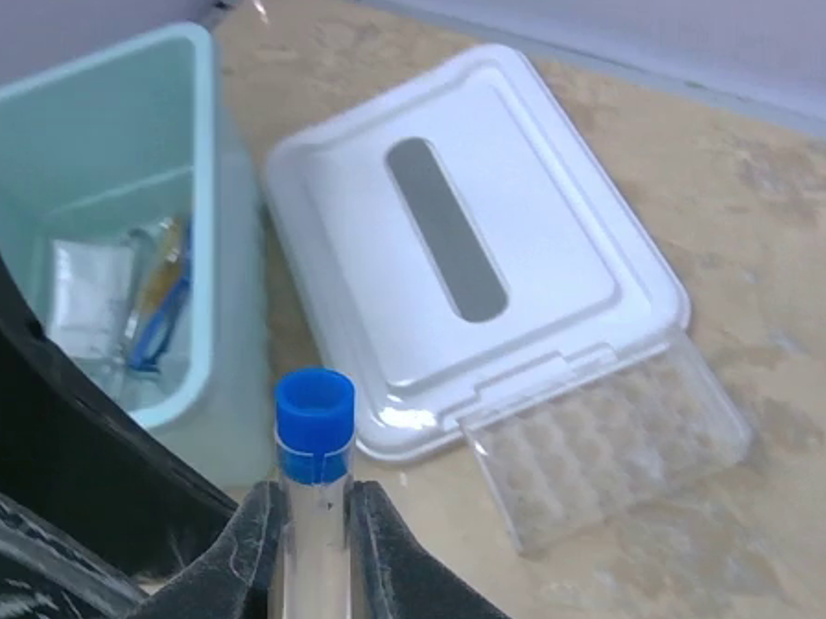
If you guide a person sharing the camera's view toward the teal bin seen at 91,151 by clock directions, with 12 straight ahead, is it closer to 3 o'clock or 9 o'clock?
9 o'clock
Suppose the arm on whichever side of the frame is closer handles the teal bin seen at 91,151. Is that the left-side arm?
yes
